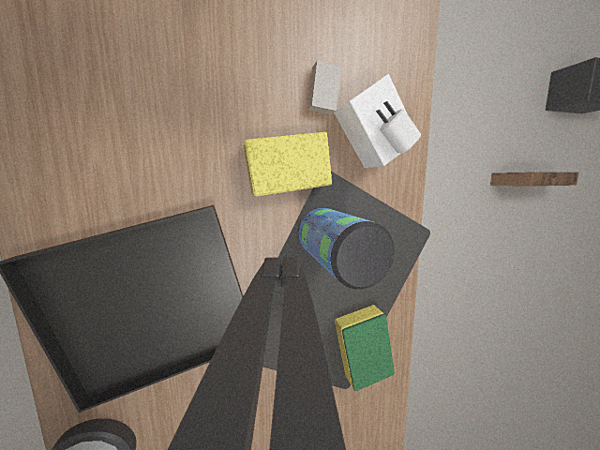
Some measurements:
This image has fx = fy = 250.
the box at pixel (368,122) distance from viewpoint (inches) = 11.3
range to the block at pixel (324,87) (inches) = 11.6
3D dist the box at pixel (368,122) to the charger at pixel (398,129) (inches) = 1.4
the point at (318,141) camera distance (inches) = 11.4
